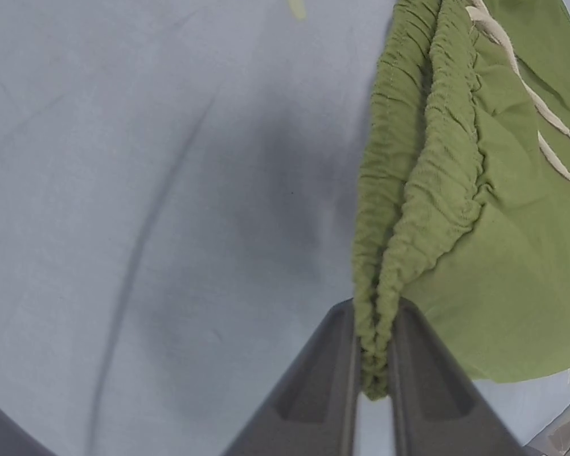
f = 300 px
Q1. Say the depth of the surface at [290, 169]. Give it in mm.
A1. 108 mm

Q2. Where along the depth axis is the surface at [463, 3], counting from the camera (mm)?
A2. 98 mm

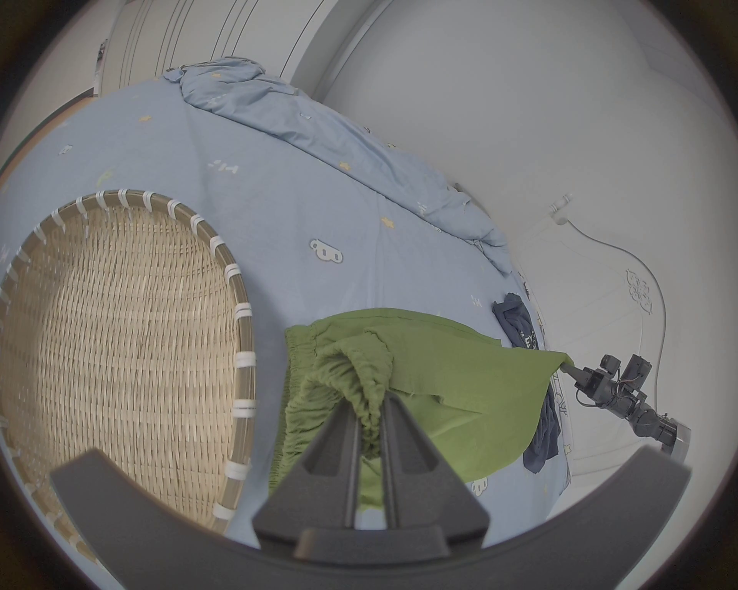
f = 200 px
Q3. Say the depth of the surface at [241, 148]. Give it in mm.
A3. 281 mm

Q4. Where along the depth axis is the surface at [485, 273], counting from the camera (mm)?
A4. 654 mm

